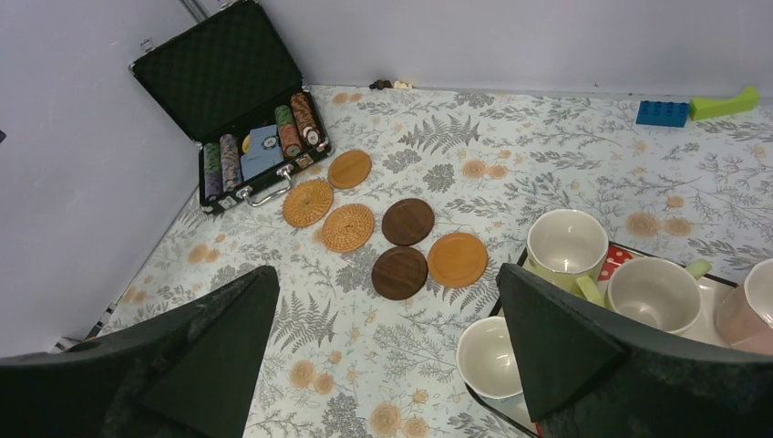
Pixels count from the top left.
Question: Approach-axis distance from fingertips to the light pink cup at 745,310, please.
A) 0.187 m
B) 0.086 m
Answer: B) 0.086 m

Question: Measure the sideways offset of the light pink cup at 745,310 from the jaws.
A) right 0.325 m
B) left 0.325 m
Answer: A) right 0.325 m

